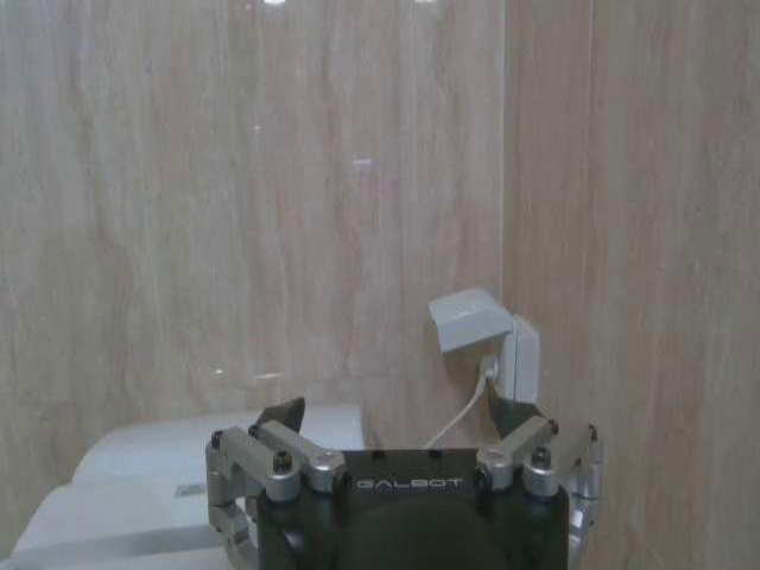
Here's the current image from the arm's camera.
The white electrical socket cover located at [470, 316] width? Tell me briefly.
It measures about 4.1 inches.
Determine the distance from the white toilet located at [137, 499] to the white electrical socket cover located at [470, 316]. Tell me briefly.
approx 18.5 inches
